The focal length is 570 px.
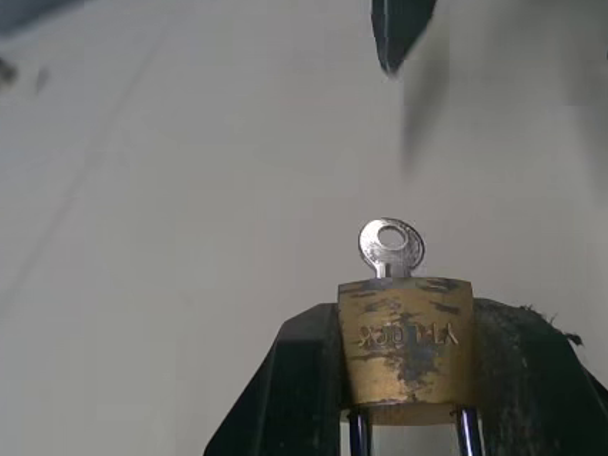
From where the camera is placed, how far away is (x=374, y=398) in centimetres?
8.1

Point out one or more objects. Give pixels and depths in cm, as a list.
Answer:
- brass padlock [404, 356]: 8.2 cm
- key [390, 245]: 10.3 cm

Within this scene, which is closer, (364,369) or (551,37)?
(364,369)

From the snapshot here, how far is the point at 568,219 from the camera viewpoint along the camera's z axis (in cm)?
16.4

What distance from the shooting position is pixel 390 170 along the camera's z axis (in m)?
0.212

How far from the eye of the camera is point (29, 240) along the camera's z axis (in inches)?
11.92

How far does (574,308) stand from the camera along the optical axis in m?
0.144

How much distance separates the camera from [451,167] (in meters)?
0.200

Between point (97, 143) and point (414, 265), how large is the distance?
28.5cm

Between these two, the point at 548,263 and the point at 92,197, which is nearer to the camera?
the point at 548,263

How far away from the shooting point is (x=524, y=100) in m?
0.205

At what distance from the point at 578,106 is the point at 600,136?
0.057ft

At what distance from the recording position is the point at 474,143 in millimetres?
202

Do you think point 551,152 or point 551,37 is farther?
point 551,37

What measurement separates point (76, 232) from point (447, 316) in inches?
9.56

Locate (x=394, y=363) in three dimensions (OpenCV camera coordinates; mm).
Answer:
(14, 20, 82)

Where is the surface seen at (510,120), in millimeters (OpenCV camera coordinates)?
(75, -39, 201)

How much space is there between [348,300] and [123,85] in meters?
0.336
